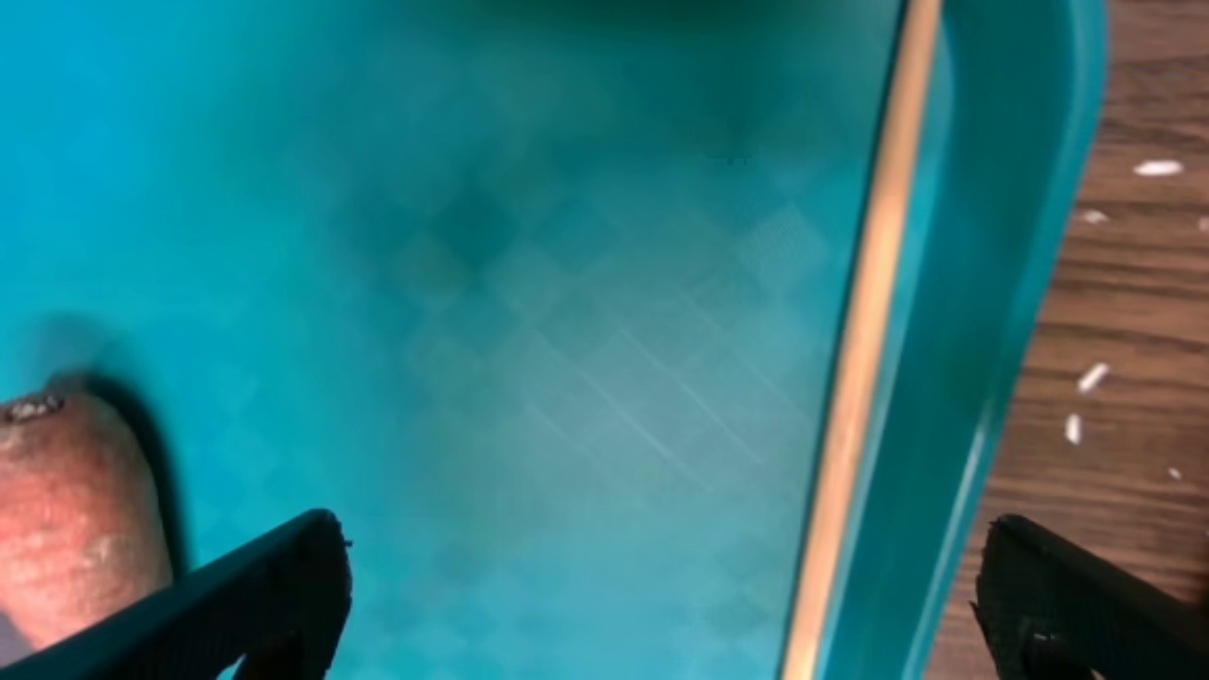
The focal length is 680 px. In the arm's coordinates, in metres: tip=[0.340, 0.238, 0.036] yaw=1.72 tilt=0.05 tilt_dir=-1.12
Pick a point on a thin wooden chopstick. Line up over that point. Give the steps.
Thin wooden chopstick: at (897, 155)
Where the gripper would land: (670, 393)
Offset right in the picture ≈ 0.035 m
Offset up in the picture ≈ 0.047 m
Picture right, in the arm's axes = (cos(yaw), sin(yaw)) = (cos(1.72), sin(1.72)) = (-0.149, 0.989)
Picture up, in the arm's axes = (-sin(yaw), cos(yaw)) = (-0.989, -0.149)
Move = offset right × picture right + offset up × picture up = 0.035 × (-0.149, 0.989) + 0.047 × (-0.989, -0.149) = (-0.052, 0.028) m
Target = tip + move = (0.340, 0.238) + (-0.052, 0.028) = (0.288, 0.266) m
Distance to move = √((-0.052)² + 0.028²) = 0.059 m
Lined up to begin with (within 0.02 m)? 0.059 ≥ 0.02, so no
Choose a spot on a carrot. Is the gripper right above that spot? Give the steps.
Carrot: at (86, 564)
Where the gripper would land: (670, 393)
Offset right in the picture ≈ -0.111 m
Offset up in the picture ≈ -0.028 m
Picture right, in the arm's axes = (cos(yaw), sin(yaw)) = (cos(1.72), sin(1.72)) = (-0.149, 0.989)
Picture up, in the arm's axes = (-sin(yaw), cos(yaw)) = (-0.989, -0.149)
Move = offset right × picture right + offset up × picture up = -0.111 × (-0.149, 0.989) + (-0.028) × (-0.989, -0.149) = (0.044, -0.106) m
Target = tip + move = (0.340, 0.238) + (0.044, -0.106) = (0.384, 0.132) m
Distance to move = √(0.044² + (-0.106)²) = 0.115 m
Lined up (within 0.02 m)? 0.115 ≥ 0.02, so no
